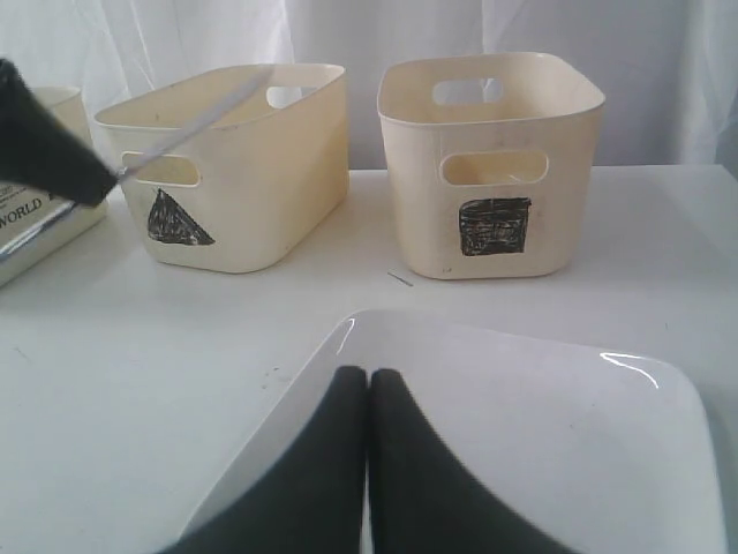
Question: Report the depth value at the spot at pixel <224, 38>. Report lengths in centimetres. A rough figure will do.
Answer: About 73 cm.

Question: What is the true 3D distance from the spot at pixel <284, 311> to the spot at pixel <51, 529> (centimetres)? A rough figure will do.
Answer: Somewhere around 22 cm.

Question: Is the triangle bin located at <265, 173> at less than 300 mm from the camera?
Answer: no

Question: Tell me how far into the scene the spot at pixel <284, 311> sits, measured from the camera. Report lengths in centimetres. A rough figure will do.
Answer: Depth: 47 cm.

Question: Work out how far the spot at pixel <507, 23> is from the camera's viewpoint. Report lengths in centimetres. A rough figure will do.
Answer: Its depth is about 69 cm.

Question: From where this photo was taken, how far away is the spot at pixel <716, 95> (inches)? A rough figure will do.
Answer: Approximately 28 in.

